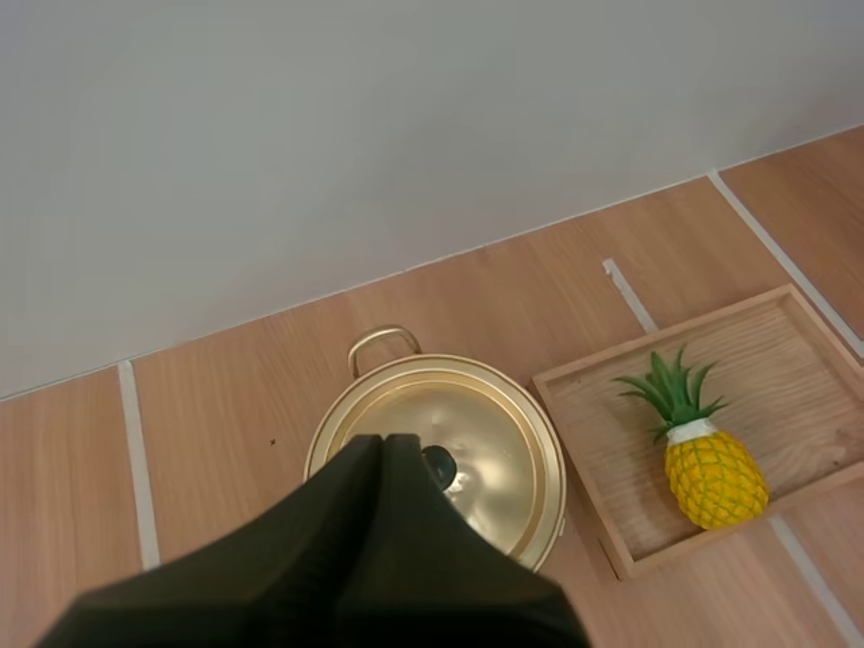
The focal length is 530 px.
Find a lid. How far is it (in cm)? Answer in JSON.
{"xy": [473, 446], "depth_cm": 35.3}
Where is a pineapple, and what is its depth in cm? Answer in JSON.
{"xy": [709, 465], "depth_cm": 35.7}
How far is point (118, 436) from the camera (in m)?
0.43
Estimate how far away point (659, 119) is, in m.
0.44
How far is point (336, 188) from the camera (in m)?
0.37
